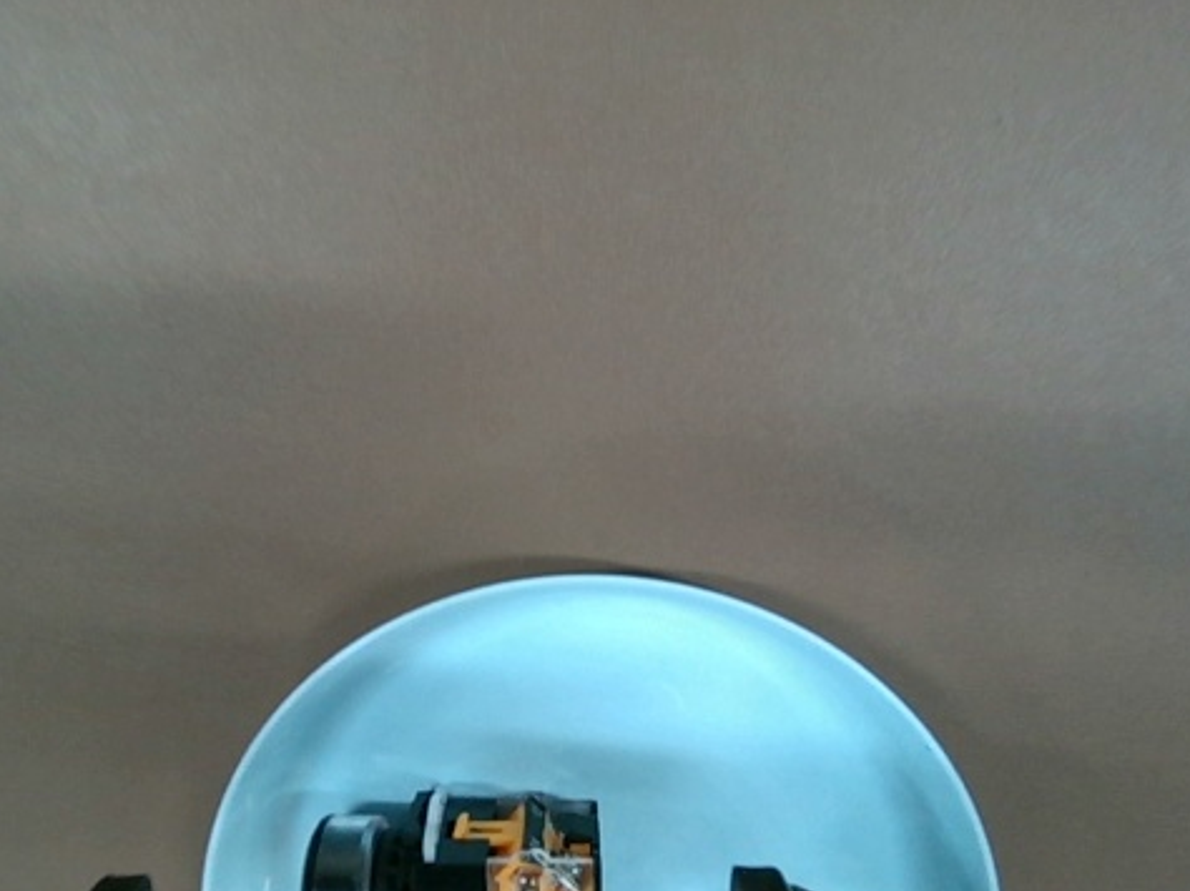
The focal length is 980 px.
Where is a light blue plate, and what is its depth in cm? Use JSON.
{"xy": [729, 739], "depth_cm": 22.8}
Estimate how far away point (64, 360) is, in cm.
22.6
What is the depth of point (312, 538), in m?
0.230
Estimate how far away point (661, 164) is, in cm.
20.5
